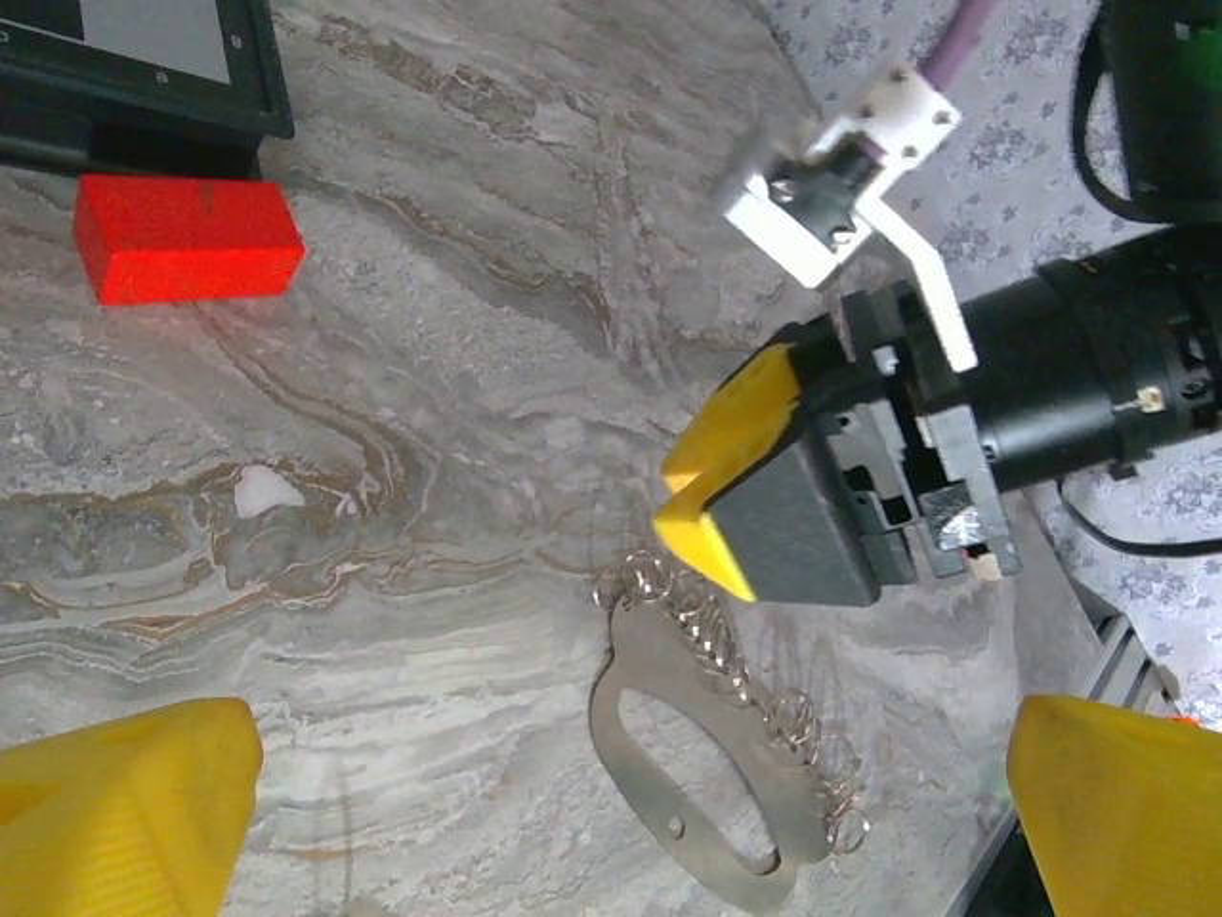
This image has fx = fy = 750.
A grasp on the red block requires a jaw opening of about 0.04 metres.
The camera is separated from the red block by 0.24 metres.
